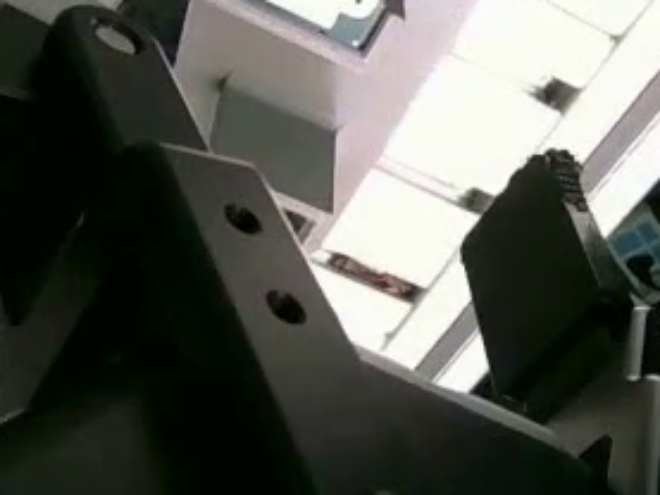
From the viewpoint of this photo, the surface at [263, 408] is 0.074 meters away.
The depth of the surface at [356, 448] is 0.075 meters.
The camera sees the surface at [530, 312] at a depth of 0.143 meters.
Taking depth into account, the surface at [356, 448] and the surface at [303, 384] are 0.007 meters apart.
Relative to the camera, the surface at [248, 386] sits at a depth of 0.075 meters.
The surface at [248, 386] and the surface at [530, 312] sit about 0.077 meters from each other.
